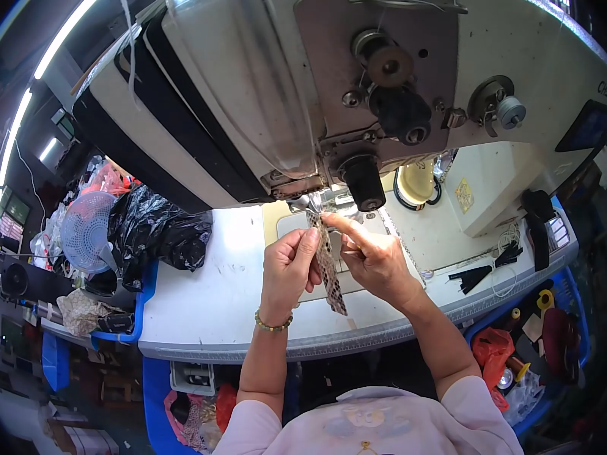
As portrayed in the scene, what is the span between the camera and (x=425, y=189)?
17.6 cm

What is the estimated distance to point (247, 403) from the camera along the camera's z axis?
258mm

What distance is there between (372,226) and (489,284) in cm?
26.1

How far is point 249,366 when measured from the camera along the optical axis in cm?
28.7

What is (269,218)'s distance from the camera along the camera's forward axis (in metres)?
0.49

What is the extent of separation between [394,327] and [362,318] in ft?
0.19

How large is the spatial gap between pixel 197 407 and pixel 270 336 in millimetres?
743

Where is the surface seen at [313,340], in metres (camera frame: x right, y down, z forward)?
(0.017, 0.199, 0.376)

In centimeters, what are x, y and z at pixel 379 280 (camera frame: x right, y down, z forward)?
(8.2, 5.8, 23.9)

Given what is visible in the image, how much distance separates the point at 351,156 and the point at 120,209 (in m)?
0.71

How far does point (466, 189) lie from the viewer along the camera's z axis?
329 mm

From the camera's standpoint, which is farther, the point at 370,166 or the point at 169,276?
the point at 169,276

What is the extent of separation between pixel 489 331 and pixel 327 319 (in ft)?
1.44

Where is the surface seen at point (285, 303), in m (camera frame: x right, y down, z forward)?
(-0.020, 0.083, 0.246)

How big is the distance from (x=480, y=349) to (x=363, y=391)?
12.40 inches

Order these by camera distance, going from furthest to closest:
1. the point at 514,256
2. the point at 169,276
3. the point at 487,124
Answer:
the point at 169,276 > the point at 514,256 > the point at 487,124

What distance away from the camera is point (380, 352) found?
554mm

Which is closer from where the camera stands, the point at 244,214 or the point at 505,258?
the point at 505,258

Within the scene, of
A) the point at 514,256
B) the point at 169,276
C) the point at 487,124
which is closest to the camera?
the point at 487,124

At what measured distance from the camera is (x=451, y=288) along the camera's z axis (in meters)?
0.35

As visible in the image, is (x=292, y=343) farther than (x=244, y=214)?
No

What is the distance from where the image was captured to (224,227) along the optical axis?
554 mm

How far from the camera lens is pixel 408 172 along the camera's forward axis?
18.0 cm
